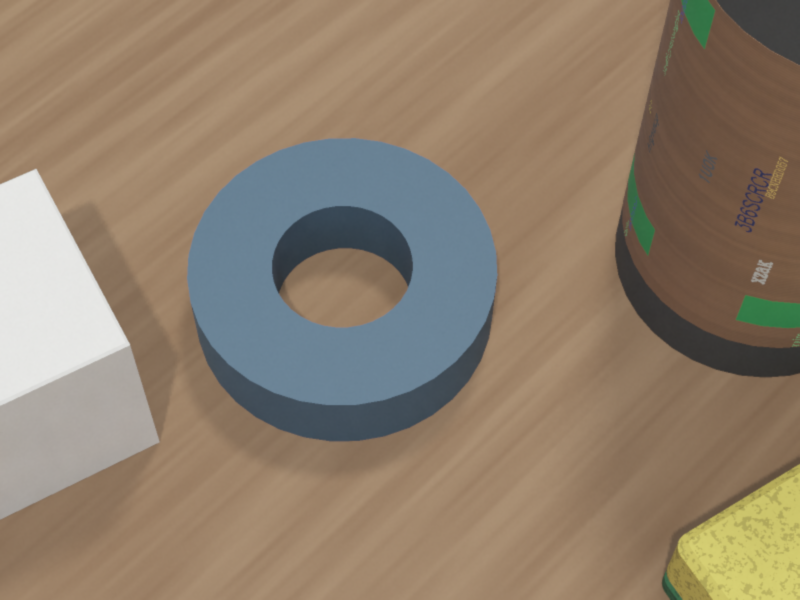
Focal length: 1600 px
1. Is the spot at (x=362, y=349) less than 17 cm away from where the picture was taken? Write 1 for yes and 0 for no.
0
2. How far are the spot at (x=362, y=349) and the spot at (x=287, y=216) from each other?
3.9 cm.
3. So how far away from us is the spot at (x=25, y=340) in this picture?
31.9 cm.
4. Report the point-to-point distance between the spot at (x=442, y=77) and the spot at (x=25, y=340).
14.2 cm.
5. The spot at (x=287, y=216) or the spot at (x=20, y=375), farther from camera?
The spot at (x=287, y=216).
